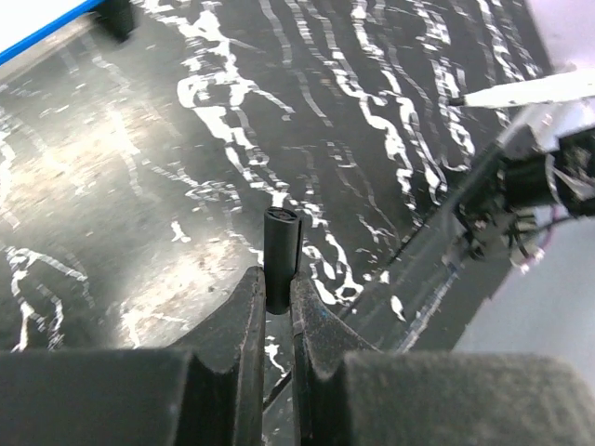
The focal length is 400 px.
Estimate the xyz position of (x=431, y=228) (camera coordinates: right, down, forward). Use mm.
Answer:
(136, 5, 411)

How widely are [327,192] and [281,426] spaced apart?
0.184 m

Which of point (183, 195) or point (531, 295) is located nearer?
point (183, 195)

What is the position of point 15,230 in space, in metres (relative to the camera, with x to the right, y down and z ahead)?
(-0.153, 0.004, 0.210)

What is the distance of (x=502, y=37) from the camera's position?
52.3 centimetres

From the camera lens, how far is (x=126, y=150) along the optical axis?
0.247 metres

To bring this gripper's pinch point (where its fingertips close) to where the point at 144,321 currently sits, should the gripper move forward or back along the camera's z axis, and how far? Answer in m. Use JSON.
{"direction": "forward", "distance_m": 0.095}

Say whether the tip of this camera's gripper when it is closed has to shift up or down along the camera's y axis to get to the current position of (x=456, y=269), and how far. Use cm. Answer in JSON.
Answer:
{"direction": "down", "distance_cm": 3.0}

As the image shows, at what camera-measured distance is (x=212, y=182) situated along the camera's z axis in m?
0.278

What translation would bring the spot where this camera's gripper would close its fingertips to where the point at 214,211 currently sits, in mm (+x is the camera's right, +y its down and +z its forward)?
(-50, -27, 128)

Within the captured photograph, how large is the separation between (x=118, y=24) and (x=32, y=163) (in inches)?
3.92

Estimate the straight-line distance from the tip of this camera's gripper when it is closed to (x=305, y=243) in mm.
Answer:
169

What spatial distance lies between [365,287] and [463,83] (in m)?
0.274

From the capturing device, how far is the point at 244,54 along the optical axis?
0.302m

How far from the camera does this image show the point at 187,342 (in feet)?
0.256

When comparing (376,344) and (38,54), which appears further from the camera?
(376,344)

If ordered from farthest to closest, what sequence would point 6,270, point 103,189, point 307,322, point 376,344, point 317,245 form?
1. point 376,344
2. point 317,245
3. point 103,189
4. point 6,270
5. point 307,322

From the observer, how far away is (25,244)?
212mm

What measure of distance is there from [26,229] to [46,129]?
5.8 centimetres

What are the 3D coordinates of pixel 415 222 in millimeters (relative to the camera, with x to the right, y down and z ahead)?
(114, 0, 394)

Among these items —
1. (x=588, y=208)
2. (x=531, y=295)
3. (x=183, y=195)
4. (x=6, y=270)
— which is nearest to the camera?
(x=6, y=270)

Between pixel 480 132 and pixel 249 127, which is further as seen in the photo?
pixel 480 132

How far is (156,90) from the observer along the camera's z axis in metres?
0.262

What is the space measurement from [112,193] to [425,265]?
0.293 meters

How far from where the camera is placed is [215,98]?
28.5cm

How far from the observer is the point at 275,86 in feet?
1.035

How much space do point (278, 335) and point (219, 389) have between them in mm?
263
